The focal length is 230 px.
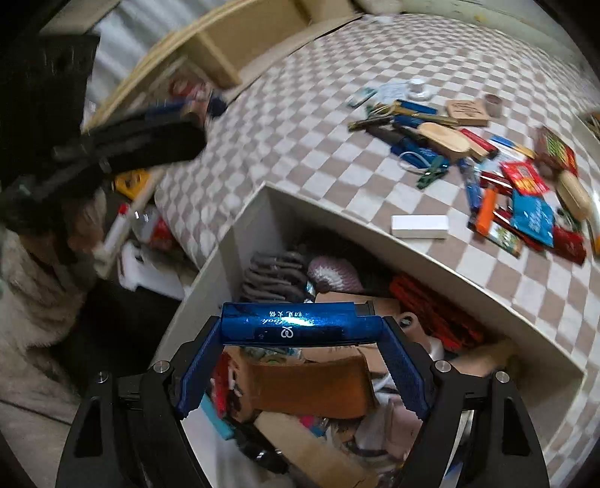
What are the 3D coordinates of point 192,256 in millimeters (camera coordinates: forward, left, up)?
(395, 204, 4)

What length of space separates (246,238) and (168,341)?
0.443 ft

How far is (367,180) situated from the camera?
0.301 meters

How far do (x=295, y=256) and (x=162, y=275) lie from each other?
59.0 centimetres

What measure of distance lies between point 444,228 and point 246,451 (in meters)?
0.307

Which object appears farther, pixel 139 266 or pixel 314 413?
pixel 139 266

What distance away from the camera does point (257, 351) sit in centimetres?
22.8

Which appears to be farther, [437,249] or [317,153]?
[317,153]

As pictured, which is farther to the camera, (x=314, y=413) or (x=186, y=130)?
(x=314, y=413)

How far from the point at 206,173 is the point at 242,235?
32.6cm

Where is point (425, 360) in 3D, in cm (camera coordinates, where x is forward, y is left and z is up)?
(7.3, -4.7, -3.9)

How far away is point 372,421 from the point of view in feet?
0.454

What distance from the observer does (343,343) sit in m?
0.108

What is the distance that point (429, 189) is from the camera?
25.9 cm

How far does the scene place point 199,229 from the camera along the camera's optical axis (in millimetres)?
388

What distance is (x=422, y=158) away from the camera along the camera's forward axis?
0.865 feet

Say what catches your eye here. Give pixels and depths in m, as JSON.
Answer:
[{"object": "blue metallic bar", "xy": [300, 324], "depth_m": 0.108}, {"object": "container", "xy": [240, 240], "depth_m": 0.213}]

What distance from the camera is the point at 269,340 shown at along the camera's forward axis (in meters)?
0.106
